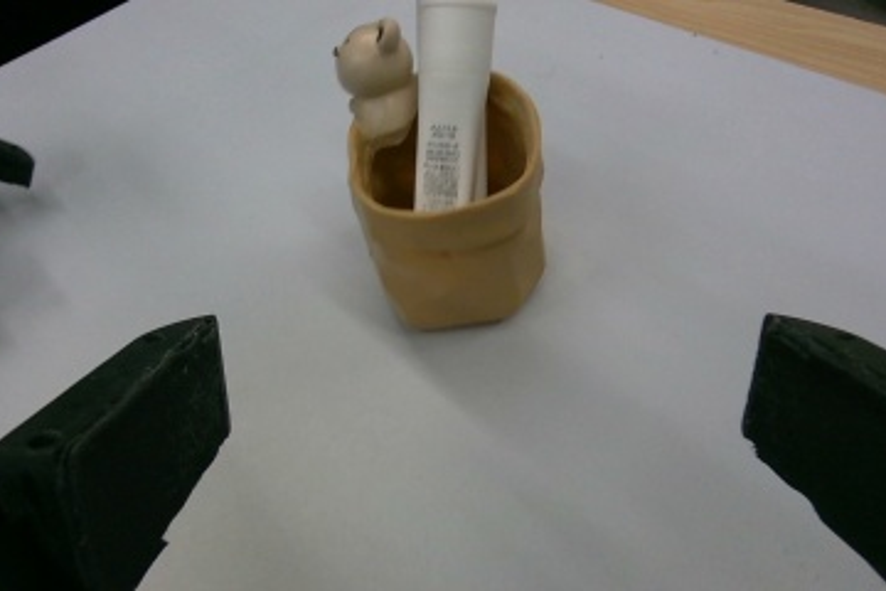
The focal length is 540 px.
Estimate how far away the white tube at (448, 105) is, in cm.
18.5
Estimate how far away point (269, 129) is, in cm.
32.4
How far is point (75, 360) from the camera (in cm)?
24.6
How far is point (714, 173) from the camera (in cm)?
25.7
